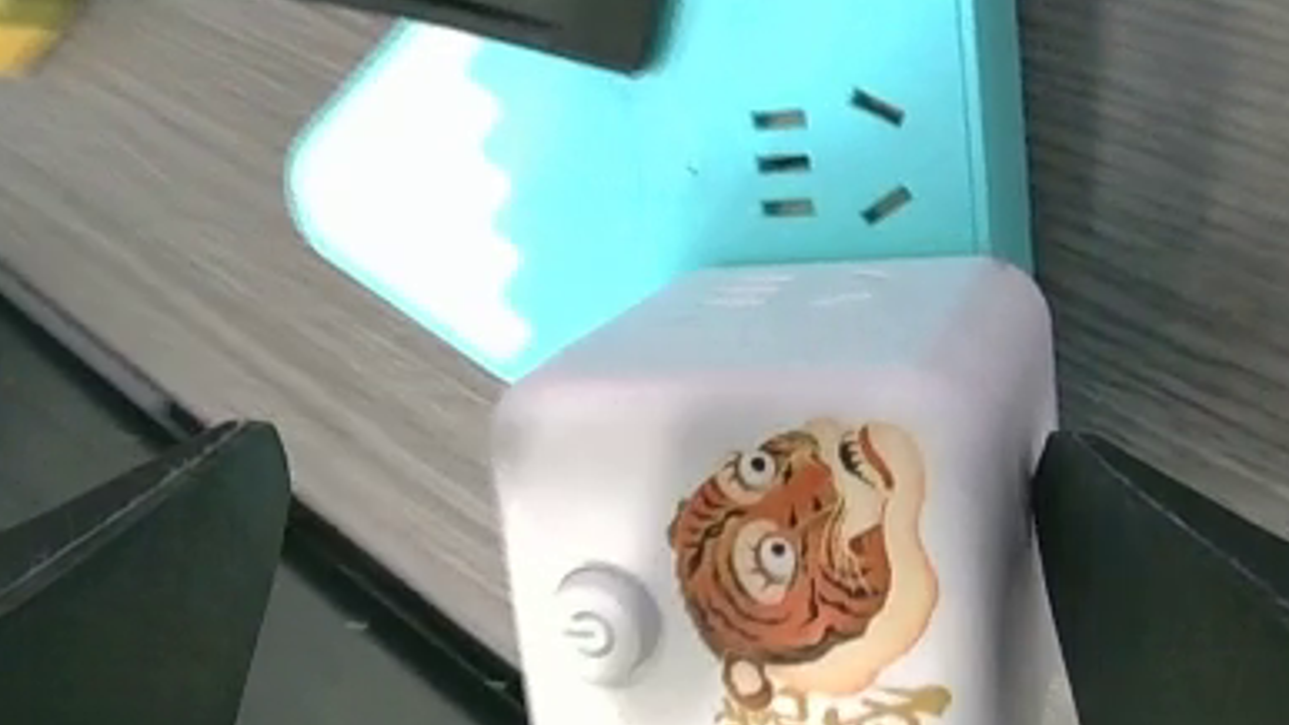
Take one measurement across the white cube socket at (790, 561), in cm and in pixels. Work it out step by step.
True size: about 5.9 cm
Edge pixels: (509, 561), (1033, 561)
Apparent size = 1033 - 509 = 524 px
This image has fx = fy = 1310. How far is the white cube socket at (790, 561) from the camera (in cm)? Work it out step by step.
Distance from the camera = focal length * true size / apparent size = 1310 * 5.9 / 524 = 14.8 cm
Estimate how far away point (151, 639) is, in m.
0.11
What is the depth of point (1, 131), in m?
0.41
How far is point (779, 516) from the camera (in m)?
0.14
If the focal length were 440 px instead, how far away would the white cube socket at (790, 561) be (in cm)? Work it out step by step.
Distance from the camera = focal length * true size / apparent size = 440 * 5.9 / 524 = 5.0 cm
